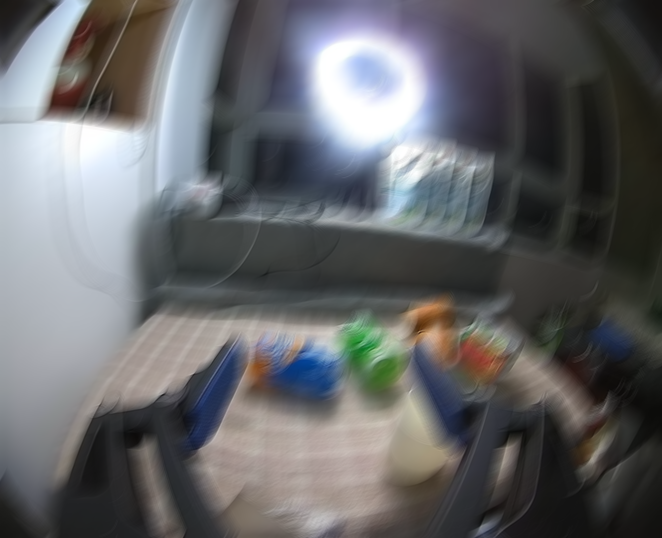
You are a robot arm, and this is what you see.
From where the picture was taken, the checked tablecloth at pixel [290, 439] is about 24.5 centimeters away.
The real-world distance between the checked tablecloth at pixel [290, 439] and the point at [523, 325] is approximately 78.7 centimeters.
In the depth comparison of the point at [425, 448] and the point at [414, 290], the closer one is the point at [425, 448].
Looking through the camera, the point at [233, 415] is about 26.1 centimeters away.
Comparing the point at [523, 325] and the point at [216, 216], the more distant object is the point at [523, 325].
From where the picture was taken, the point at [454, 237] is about 52.6 centimeters away.
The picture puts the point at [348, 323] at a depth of 40.5 centimeters.
